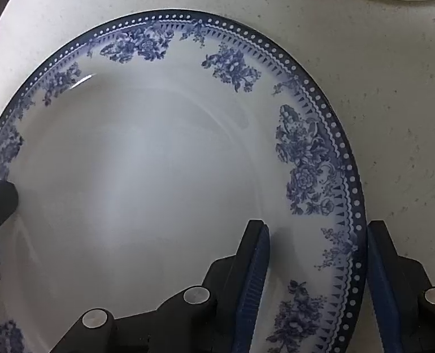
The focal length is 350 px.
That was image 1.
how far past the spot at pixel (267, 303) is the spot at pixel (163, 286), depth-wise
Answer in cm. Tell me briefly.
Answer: by 2.2 cm
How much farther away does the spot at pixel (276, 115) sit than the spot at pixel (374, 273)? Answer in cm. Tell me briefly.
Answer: Around 4.0 cm deeper.
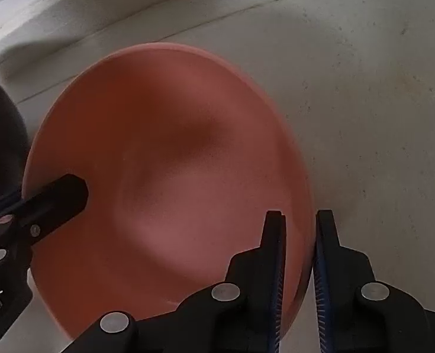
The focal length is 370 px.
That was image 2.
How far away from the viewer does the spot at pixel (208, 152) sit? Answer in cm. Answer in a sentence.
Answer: I'd estimate 15.2 cm.
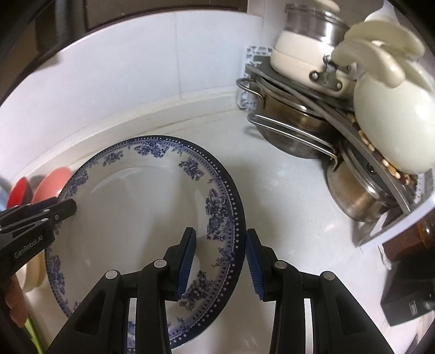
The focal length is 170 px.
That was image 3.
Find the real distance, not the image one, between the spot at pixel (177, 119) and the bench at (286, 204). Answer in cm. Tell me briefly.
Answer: Just about 27.1 cm.
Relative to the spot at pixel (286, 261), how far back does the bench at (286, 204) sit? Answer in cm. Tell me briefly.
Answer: 4.7 cm more distance.
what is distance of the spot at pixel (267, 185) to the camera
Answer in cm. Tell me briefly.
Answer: Approximately 25.2 cm.
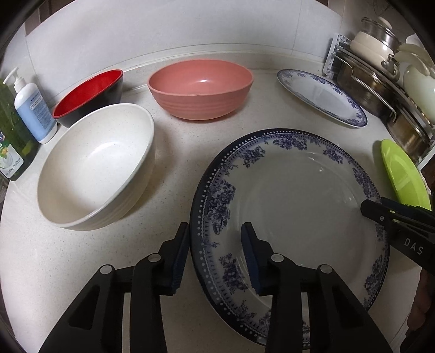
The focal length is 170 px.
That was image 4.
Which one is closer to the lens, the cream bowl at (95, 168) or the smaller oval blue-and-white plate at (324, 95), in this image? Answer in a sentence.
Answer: The cream bowl is closer.
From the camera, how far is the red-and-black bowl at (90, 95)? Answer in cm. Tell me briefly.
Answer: Depth: 18.5 cm.
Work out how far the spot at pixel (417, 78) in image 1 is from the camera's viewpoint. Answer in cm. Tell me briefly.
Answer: Roughly 12.3 cm from the viewpoint.
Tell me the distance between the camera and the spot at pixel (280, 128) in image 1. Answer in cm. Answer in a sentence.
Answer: I'd estimate 12.7 cm.
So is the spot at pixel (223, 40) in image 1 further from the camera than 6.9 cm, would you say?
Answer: Yes.
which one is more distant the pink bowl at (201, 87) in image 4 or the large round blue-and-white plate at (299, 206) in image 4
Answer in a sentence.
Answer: The farther one is the pink bowl.
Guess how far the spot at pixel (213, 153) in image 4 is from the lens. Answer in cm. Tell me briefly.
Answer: 16.5 cm or so.
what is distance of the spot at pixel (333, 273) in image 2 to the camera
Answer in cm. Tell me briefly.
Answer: 8.3 cm, roughly.
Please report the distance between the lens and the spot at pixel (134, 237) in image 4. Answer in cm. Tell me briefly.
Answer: Looks like 11.9 cm.
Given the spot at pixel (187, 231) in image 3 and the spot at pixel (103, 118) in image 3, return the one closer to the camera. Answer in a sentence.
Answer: The spot at pixel (187, 231) in image 3 is closer to the camera.
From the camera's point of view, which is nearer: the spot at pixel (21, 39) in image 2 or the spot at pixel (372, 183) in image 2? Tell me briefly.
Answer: the spot at pixel (372, 183) in image 2
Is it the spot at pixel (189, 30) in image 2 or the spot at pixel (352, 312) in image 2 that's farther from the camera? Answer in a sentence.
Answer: That's the spot at pixel (189, 30) in image 2.
